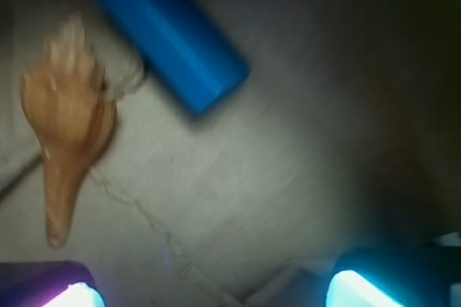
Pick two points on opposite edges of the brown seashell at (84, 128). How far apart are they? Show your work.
True size ≈ 2.8 cm
Opposite edges: (38, 137), (115, 123)
Apparent size = √((115 − 38)² + (137 − 123)²) = 78 px
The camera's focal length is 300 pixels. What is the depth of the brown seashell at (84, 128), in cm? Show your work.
Distance from the camera = focal length × true size / apparent size = 300 × 2.8 / 78 = 10.8 cm
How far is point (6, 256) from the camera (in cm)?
11.9
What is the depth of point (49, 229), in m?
0.121
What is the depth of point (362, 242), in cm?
13.0
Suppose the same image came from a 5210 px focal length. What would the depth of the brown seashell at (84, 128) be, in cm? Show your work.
Distance from the camera = focal length × true size / apparent size = 5210 × 2.8 / 78 = 187.0 cm
